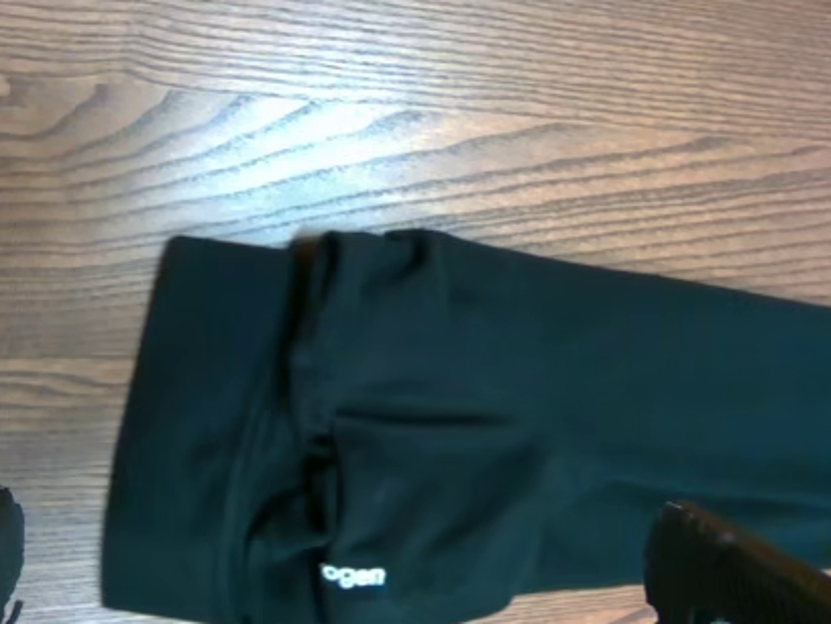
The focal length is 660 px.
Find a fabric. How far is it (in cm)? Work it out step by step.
Position in the image: (432, 406)
Opposite edges: (537, 257), (549, 587)
Size in pixels = √((549 - 537)² + (587 - 257)²) = 330 px
Real size ≈ 18.4 cm
Depth = focal length × real size / size in pixels = 660 × 18.4 / 330 = 36.8 cm
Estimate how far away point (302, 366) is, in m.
0.31
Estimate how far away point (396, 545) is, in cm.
33.4
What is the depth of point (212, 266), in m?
0.31
